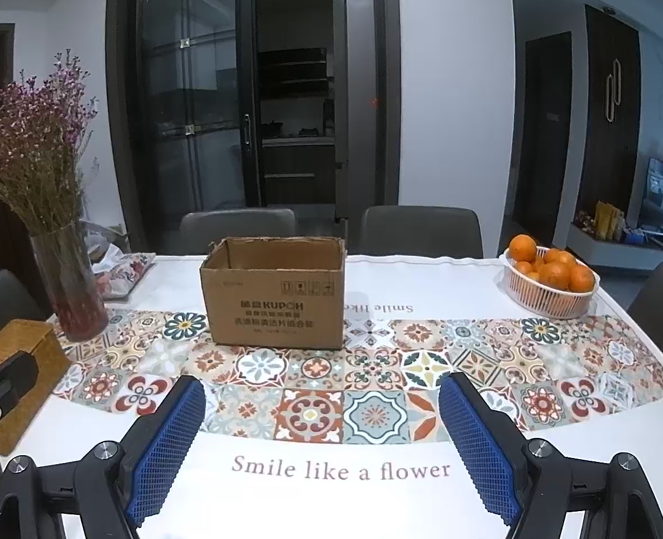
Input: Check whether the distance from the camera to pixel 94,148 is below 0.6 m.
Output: No.
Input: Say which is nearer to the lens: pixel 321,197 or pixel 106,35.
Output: Pixel 106,35.
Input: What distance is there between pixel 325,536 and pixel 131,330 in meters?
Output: 0.55 m.
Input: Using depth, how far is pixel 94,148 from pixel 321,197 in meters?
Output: 2.42 m.
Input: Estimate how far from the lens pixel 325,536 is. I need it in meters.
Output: 0.29 m.
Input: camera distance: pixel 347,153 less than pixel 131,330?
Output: No.
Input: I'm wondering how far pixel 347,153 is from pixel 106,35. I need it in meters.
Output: 1.58 m.
